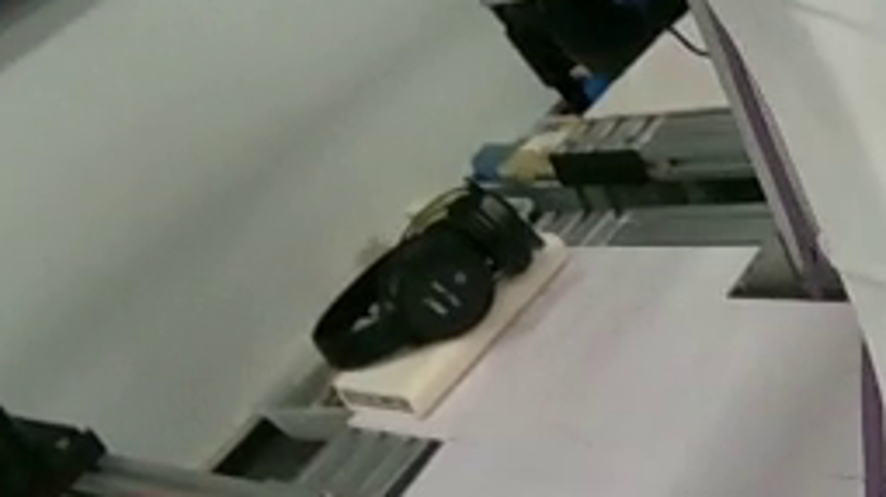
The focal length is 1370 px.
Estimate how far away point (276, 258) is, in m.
2.689
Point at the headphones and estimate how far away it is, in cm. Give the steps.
Position in the image: (429, 290)
Opposite edges: (349, 369), (514, 205)
Apparent size = √((514 − 349)² + (369 − 205)²) = 233 px
Real size ≈ 15.8 cm
Distance = focal length × real size / apparent size = 1370 × 15.8 / 233 = 92.9 cm
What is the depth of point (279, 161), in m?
2.677
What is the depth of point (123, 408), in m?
2.446
